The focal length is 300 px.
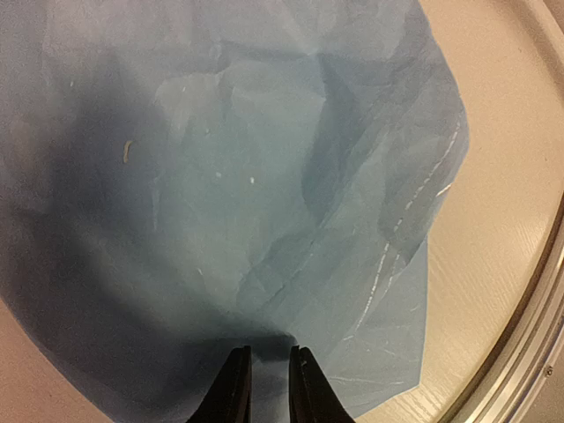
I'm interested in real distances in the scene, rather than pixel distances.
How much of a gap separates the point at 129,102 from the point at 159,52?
0.089 feet

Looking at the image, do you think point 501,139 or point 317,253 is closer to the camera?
point 317,253

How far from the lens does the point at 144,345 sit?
0.107 metres

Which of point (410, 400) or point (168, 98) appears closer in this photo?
point (168, 98)

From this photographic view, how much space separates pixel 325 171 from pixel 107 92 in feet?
0.336

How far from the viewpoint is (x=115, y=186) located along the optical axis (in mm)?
109

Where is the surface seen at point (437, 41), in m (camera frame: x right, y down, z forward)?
(0.108, -0.108, 0.158)

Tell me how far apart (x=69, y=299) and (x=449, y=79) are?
23.6cm

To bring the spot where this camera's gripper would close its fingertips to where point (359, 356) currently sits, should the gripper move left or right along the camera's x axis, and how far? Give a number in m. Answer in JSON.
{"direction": "right", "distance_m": 0.041}

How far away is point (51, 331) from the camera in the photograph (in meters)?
0.096

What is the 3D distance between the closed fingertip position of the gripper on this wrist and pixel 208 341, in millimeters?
34

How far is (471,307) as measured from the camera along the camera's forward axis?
151mm

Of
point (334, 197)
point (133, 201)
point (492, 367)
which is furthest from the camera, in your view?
point (492, 367)

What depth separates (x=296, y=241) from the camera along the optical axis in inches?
4.94

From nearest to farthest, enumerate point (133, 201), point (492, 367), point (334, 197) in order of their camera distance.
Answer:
point (133, 201) < point (334, 197) < point (492, 367)

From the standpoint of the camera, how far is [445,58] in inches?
6.22

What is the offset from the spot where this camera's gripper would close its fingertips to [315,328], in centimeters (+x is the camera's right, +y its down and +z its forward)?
(1.8, 0.2, 3.1)

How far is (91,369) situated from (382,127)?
17.7 cm

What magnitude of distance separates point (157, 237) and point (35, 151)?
0.224 ft

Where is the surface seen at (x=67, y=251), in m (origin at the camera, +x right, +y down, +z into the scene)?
(-0.084, 0.019, 0.101)

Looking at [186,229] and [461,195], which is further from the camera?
[461,195]

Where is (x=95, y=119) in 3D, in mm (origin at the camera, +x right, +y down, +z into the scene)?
(-75, -36, 108)

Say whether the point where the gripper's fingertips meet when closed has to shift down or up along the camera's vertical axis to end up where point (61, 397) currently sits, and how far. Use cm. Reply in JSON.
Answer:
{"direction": "down", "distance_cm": 3.6}

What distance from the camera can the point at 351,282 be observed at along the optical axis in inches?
5.13

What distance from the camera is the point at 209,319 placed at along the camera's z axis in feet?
0.376

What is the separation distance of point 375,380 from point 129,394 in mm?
120

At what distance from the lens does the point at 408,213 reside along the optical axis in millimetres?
141
